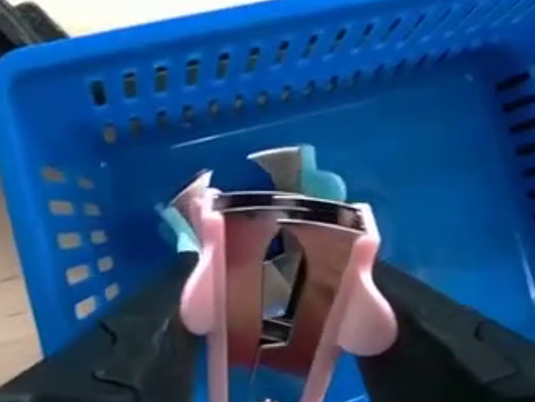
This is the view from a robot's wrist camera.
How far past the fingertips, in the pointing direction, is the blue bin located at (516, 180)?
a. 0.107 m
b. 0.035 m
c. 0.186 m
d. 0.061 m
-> d
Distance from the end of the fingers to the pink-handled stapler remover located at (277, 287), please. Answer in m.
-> 0.007 m.
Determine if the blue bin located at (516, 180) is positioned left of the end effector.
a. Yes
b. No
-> b
